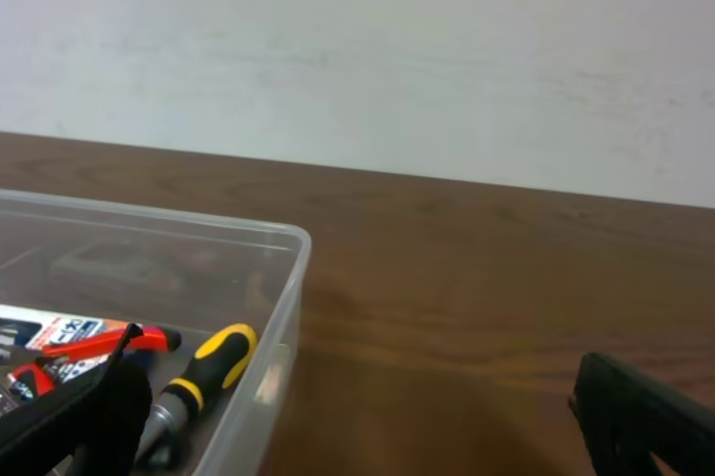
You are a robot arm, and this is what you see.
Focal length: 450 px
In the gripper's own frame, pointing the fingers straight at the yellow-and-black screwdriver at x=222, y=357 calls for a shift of 8.7 cm to the left and 12.0 cm down.
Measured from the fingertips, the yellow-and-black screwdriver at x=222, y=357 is 21.0 cm away.
